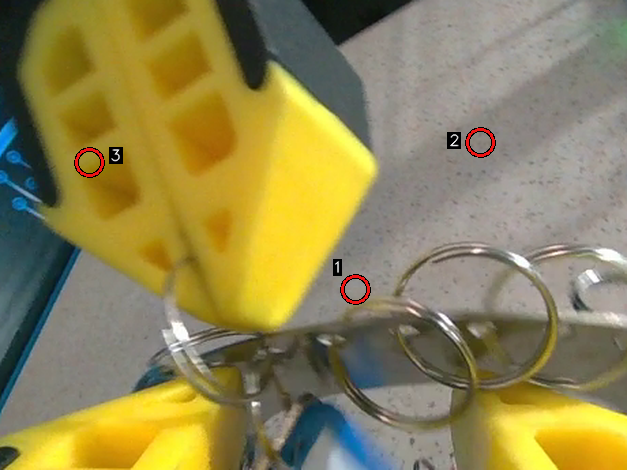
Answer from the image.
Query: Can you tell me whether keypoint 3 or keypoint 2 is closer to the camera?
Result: keypoint 3
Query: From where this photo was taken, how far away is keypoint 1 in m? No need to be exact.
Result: 0.41 m
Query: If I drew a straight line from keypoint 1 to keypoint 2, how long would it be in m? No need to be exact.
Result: 0.16 m
